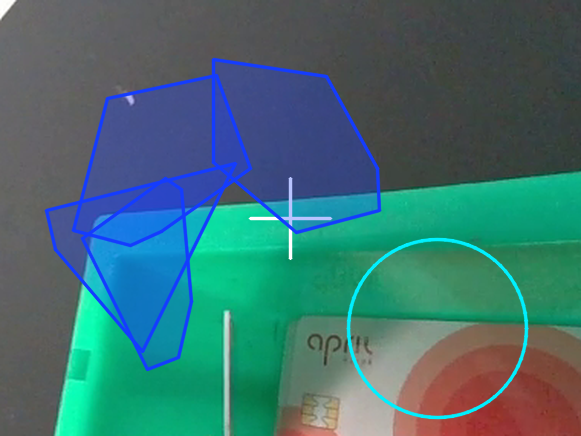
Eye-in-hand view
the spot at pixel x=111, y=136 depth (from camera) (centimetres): 27.0
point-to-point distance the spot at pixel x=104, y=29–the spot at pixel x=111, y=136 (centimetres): 6.5
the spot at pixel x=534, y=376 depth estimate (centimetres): 14.2
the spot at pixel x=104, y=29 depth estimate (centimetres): 30.0
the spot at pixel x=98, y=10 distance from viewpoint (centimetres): 30.9
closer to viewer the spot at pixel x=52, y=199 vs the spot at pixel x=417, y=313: spot at pixel x=417, y=313
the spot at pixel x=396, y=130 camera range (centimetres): 19.8
